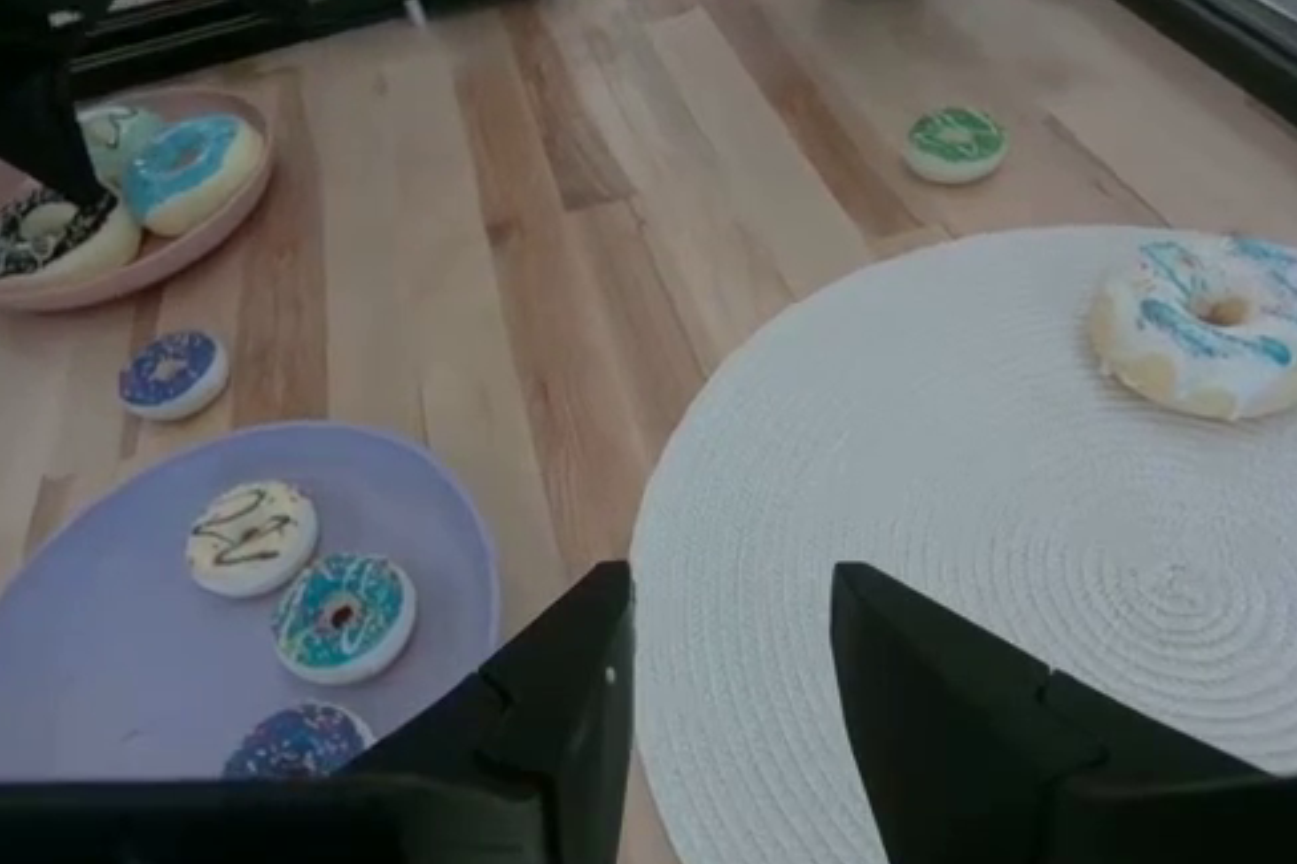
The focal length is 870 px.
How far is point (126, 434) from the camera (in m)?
0.399
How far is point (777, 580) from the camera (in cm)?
30.6
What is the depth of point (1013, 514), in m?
0.311
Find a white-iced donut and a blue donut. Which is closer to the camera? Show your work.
White-iced donut: pixel (256, 530), depth ≈ 32.6 cm
Blue donut: pixel (309, 737), depth ≈ 27.3 cm
Comparison: 27.3 < 32.6
Answer: blue donut
